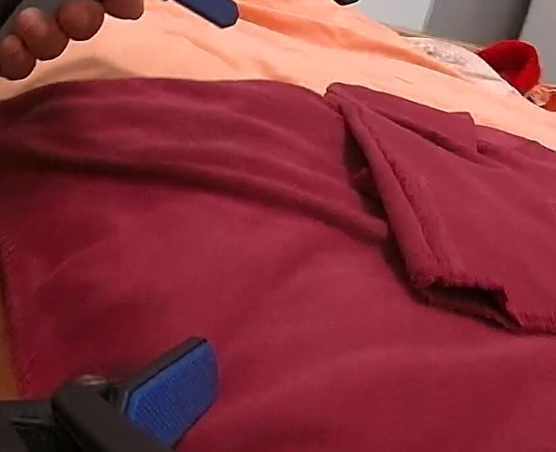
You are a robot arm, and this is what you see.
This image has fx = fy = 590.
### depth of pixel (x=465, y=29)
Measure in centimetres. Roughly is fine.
Estimated at 227 cm.

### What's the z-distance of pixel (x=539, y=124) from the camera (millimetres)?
Around 604 mm.

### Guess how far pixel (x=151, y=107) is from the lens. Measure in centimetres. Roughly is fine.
Close to 30 cm.

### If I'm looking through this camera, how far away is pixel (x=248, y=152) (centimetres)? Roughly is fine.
The camera is 28 cm from pixel (x=248, y=152).

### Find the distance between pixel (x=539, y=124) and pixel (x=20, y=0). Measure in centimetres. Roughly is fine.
roughly 56 cm

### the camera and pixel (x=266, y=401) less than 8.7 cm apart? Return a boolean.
False

